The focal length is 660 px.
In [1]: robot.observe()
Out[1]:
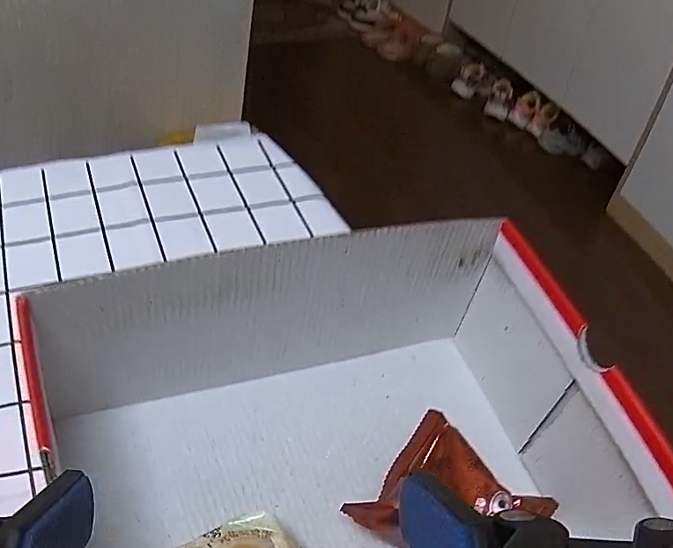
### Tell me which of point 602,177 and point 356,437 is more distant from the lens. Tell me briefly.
Point 602,177, I'd say.

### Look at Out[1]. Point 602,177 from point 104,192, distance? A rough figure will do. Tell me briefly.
About 206 cm.

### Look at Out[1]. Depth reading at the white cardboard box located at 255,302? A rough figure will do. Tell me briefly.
Approximately 36 cm.

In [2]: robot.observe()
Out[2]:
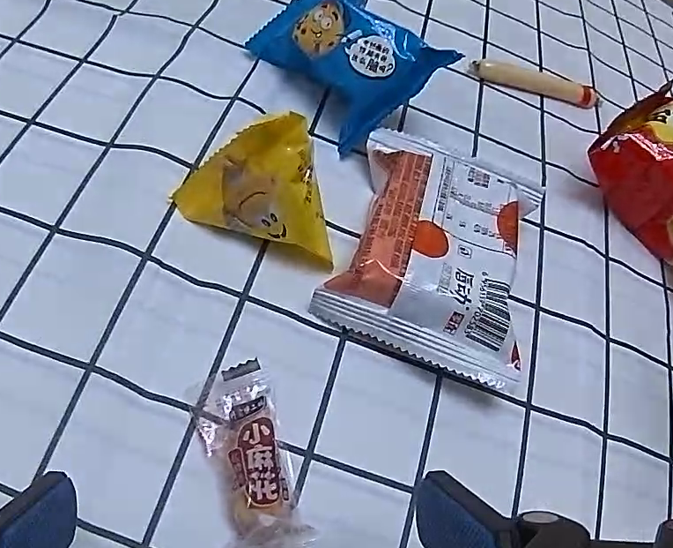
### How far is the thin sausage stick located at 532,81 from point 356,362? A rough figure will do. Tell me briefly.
Just about 22 cm.

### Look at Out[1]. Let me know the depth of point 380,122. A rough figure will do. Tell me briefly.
It's about 218 cm away.

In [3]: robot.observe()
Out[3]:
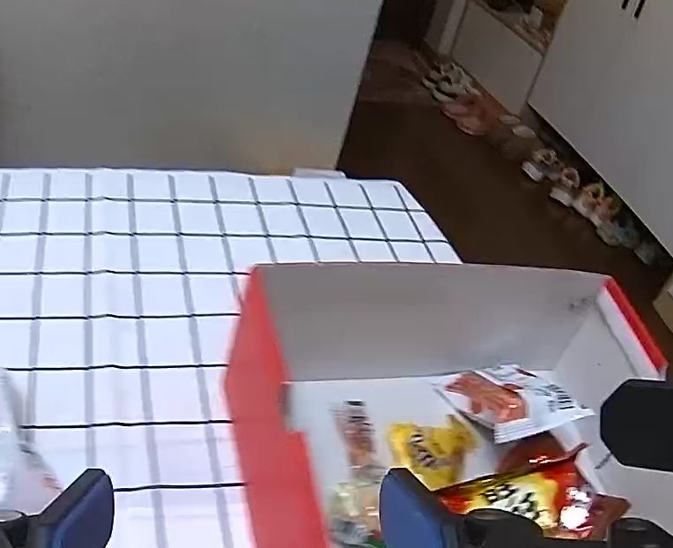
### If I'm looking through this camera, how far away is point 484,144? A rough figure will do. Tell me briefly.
That's 265 cm.

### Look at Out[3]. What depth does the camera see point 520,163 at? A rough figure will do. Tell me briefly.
About 259 cm from the camera.

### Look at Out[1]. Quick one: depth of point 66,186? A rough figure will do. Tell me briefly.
Somewhere near 51 cm.

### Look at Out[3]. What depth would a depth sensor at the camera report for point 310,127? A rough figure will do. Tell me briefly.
About 146 cm from the camera.

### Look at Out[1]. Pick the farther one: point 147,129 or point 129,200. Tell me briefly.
Point 147,129 is further.

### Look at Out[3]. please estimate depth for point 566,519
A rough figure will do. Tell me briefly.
It's roughly 38 cm from the lens.

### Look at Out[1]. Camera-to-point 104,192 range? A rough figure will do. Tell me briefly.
Looks like 51 cm.

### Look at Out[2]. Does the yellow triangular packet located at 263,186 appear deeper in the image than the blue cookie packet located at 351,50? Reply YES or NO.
NO.

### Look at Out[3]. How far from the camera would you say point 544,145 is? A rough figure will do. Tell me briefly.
It's about 258 cm away.

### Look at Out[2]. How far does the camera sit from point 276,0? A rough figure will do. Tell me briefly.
I'd estimate 35 cm.

